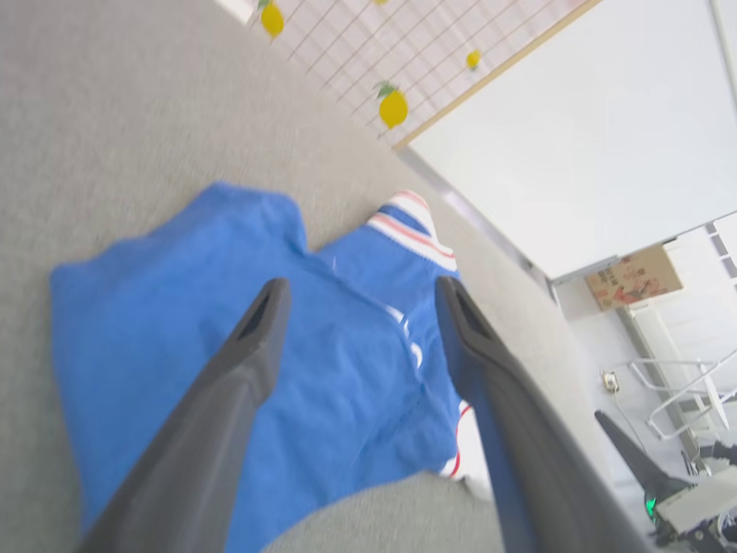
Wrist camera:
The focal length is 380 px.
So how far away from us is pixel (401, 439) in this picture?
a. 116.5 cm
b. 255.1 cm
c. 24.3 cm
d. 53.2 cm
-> c. 24.3 cm
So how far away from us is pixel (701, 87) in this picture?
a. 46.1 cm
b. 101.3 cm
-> b. 101.3 cm
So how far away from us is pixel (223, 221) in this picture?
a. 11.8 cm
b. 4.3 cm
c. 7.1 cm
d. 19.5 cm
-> d. 19.5 cm
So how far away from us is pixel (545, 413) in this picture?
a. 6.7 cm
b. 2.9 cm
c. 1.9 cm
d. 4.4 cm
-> a. 6.7 cm
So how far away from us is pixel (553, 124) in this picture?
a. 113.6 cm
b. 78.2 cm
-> a. 113.6 cm
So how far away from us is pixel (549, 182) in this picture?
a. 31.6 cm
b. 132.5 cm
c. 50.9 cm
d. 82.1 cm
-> b. 132.5 cm
